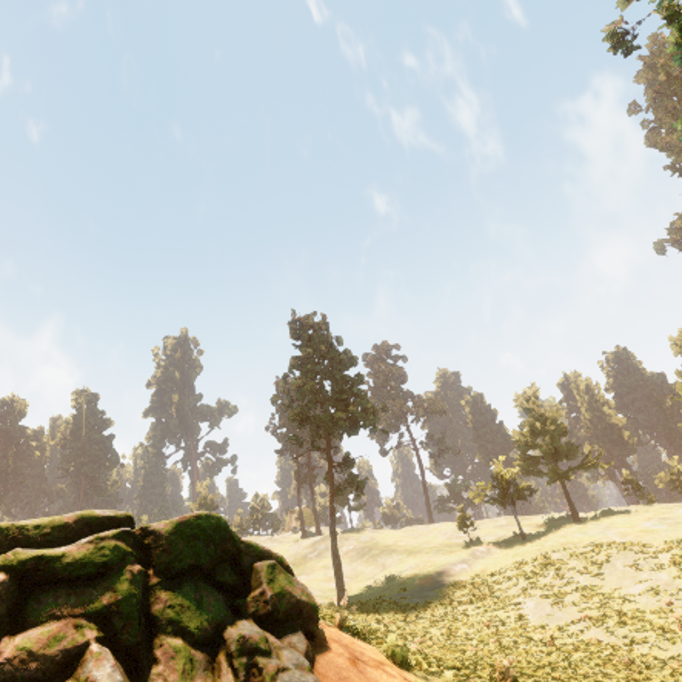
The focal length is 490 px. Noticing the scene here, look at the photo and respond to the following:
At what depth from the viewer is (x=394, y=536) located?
180ft

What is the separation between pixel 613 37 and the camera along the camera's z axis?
2531 cm

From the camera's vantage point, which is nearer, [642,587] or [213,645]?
[213,645]

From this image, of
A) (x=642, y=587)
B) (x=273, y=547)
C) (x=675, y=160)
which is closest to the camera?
(x=642, y=587)

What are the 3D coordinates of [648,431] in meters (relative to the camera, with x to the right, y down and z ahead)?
(47.92, 14.71, 80.52)

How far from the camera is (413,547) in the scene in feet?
158

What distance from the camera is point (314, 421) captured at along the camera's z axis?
3819 cm

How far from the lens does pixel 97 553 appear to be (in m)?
8.23

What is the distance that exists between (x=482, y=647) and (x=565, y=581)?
9607 millimetres

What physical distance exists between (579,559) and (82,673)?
105ft

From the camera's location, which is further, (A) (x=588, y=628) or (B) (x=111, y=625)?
(A) (x=588, y=628)

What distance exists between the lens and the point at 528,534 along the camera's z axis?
46.1m

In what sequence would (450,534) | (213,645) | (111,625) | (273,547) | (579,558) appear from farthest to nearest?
(273,547)
(450,534)
(579,558)
(213,645)
(111,625)

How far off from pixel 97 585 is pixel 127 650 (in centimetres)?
118

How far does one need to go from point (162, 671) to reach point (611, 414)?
269ft

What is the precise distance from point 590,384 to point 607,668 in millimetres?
69953

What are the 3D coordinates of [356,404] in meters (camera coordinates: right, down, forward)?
(1.07, 5.31, 40.07)

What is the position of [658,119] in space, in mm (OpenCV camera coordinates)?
(45367, -31577, 77816)

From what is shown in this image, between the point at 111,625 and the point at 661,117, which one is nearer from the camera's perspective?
the point at 111,625

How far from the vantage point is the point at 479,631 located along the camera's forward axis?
2480 cm

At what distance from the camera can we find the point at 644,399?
83201mm

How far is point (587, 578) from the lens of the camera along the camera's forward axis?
28.7m

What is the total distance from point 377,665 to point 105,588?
6058mm
